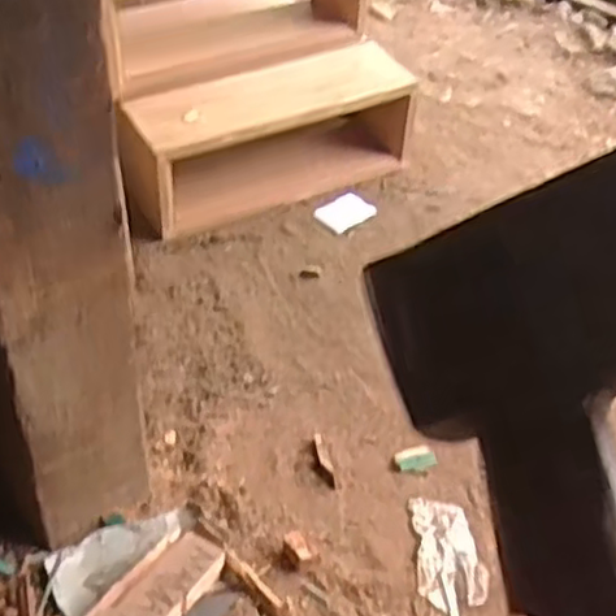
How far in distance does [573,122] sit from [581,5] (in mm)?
401

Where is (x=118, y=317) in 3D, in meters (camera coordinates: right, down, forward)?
(-0.152, 0.008, 0.698)

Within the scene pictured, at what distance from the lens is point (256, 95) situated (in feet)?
3.990

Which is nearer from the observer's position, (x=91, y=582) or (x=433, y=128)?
(x=91, y=582)

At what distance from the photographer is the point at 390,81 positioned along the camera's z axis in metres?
1.245

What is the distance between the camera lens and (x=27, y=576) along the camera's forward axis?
0.791 meters

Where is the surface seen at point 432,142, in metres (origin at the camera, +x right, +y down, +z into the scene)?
(0.199, -0.266, 1.422)

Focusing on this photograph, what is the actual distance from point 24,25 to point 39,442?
35.9 cm

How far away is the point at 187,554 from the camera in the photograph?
0.807 meters

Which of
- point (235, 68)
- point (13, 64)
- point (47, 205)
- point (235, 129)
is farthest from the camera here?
point (235, 68)

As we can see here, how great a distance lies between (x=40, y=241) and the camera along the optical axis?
0.599 meters

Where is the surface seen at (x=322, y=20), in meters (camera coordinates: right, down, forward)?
(0.023, -0.451, 1.383)

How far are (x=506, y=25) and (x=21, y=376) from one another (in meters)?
1.403

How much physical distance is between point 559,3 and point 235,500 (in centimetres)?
136.5

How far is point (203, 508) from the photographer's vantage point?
880mm

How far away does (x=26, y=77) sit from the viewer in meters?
0.521

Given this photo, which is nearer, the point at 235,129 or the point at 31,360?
the point at 31,360

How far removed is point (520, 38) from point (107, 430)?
1.292 m

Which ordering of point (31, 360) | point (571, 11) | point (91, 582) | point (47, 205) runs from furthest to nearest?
point (571, 11) > point (91, 582) > point (31, 360) > point (47, 205)

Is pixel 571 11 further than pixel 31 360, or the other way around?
pixel 571 11

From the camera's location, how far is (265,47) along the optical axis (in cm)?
133.0

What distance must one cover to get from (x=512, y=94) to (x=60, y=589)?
3.745 feet

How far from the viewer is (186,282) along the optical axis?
1.154 m
